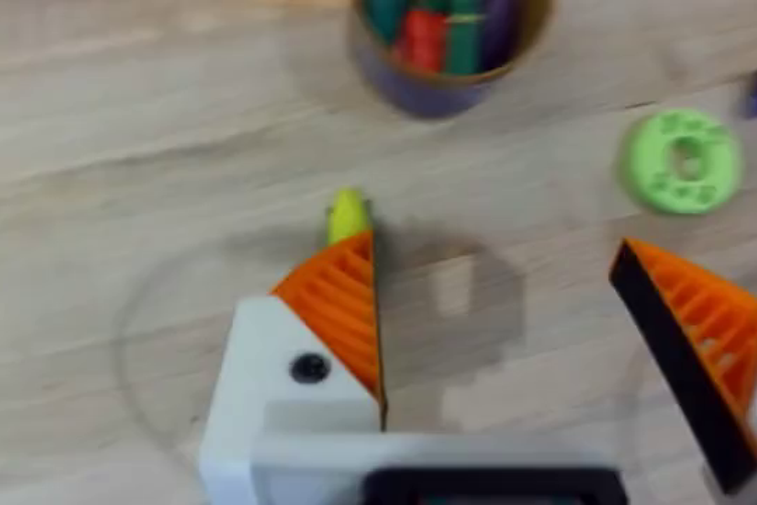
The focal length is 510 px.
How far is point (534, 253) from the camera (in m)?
0.430
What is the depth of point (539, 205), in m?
0.437
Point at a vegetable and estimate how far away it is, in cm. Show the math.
Position in the image: (348, 218)
Endpoints: (327, 216), (370, 216)
Span in the image = 370 - 327 = 43 px
True span ≈ 3.5 cm
Depth = focal length · true span / span in the image = 510 · 3.5 / 43 = 41.5 cm
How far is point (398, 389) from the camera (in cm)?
40.6
